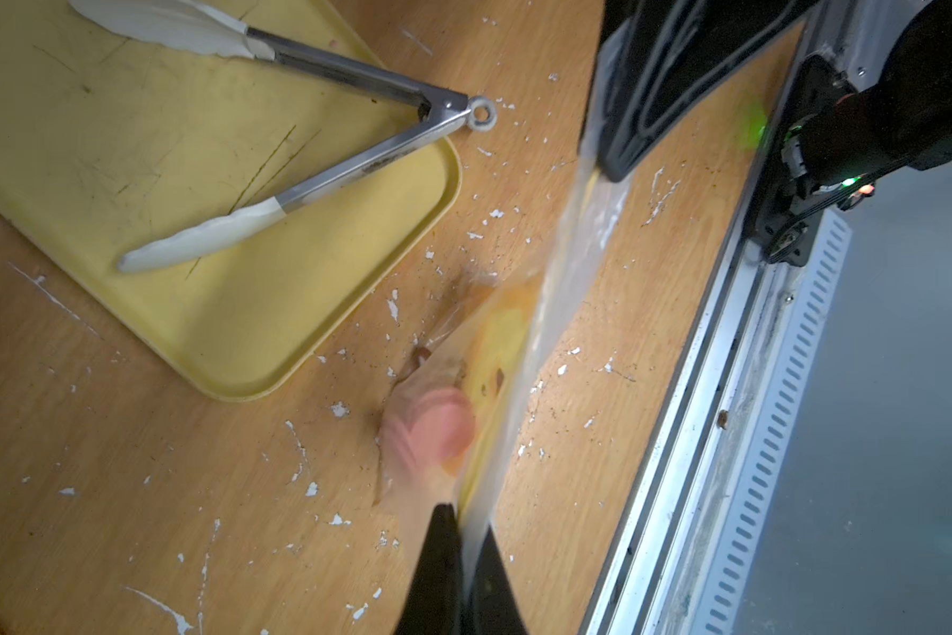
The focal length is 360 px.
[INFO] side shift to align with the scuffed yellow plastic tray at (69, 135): Left: 22.6 centimeters
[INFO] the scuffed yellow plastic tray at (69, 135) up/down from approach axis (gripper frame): Up: 8.3 centimeters
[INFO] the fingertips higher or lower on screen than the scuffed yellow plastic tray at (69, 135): Lower
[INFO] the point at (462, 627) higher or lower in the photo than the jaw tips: Lower
